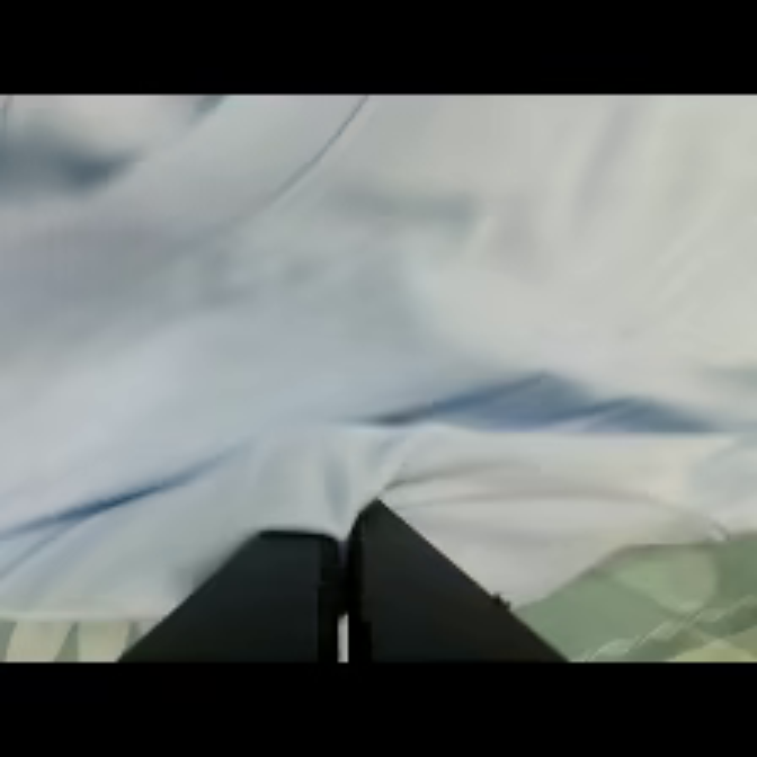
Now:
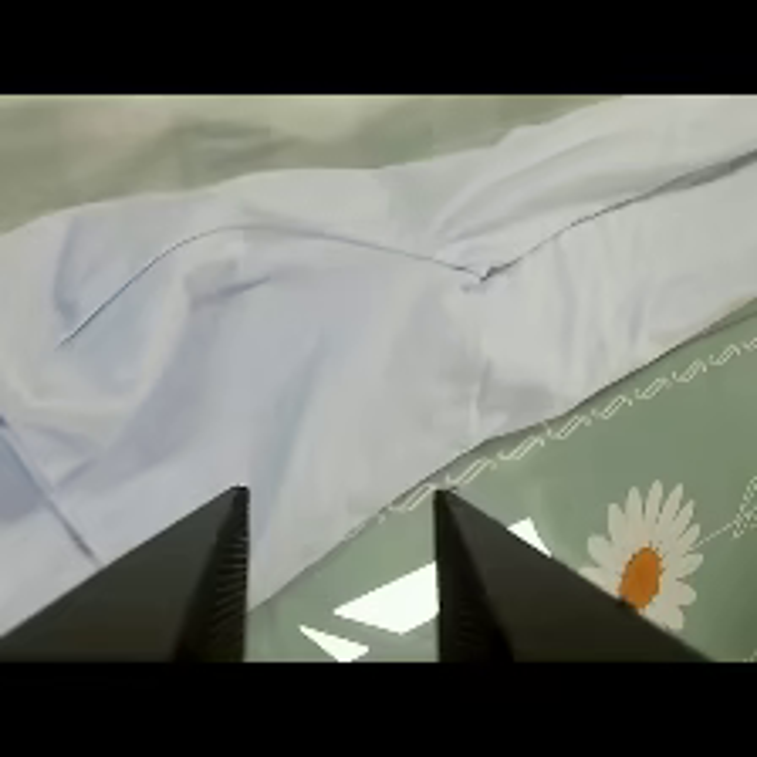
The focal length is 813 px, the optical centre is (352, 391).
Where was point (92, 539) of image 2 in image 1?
out of view
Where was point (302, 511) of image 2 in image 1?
out of view
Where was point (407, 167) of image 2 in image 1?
out of view
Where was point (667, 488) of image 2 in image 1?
out of view
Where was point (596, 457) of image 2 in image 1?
out of view
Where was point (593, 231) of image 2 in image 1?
out of view
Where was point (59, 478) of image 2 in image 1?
out of view
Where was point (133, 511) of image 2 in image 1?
out of view
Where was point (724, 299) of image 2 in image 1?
out of view
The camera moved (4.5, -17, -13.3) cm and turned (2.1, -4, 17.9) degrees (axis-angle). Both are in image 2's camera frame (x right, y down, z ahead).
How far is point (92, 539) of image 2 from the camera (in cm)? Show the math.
Same point in image 1: out of view, so can't triangulate
Estimated depth: about 29.6 cm
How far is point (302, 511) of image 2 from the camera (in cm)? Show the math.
Same point in image 1: out of view, so can't triangulate
Estimated depth: about 34.6 cm
